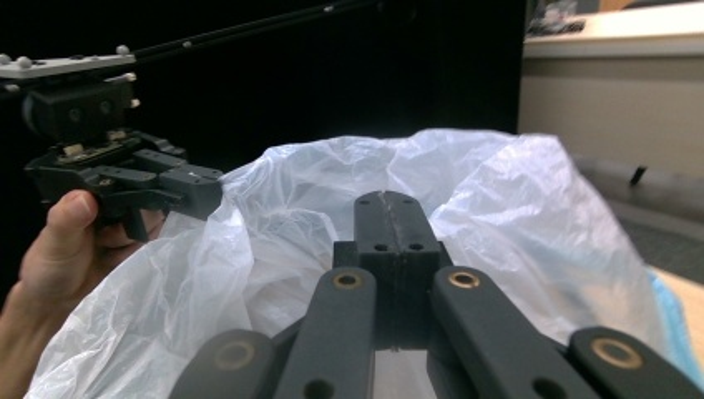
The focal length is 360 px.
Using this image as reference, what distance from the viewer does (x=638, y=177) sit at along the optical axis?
5.638 feet

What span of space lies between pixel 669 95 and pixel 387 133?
100.7 cm

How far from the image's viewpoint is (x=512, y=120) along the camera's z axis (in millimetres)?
1440

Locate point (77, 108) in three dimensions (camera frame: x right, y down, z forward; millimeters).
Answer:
(-163, -54, 213)

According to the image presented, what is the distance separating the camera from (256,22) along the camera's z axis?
3.810 ft

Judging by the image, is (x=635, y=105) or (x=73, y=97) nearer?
(x=73, y=97)

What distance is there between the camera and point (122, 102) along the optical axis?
0.239 metres

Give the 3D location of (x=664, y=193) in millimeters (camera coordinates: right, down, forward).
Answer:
(1412, -24, 1612)

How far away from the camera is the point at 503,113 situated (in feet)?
4.720

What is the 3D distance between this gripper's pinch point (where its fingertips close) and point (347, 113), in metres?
1.382

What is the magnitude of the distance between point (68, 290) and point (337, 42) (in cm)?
128.7

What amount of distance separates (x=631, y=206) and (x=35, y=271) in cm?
198.3

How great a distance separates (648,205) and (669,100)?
1.726ft

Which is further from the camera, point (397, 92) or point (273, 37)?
point (397, 92)

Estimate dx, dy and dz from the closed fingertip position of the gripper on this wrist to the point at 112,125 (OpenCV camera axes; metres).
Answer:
(-0.166, -0.055, 0.123)

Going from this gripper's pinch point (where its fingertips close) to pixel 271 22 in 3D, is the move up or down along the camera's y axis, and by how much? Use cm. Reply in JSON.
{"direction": "up", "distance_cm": 58.9}

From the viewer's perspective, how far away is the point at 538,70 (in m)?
1.587

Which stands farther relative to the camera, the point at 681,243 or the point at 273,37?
the point at 681,243

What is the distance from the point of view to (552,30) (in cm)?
160.5

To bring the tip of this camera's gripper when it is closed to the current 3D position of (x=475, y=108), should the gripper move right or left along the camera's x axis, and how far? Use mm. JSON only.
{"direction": "right", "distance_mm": 499}

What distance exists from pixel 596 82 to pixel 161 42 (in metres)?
1.563

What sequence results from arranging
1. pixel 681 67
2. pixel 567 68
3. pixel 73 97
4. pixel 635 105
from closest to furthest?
pixel 73 97, pixel 681 67, pixel 635 105, pixel 567 68

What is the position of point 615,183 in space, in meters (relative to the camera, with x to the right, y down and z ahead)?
(1.300, -0.075, 1.765)

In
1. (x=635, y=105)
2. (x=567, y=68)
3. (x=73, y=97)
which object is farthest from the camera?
(x=567, y=68)

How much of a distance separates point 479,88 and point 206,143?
104.2 cm

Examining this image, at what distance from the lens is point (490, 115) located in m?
1.461

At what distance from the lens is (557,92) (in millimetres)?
1563
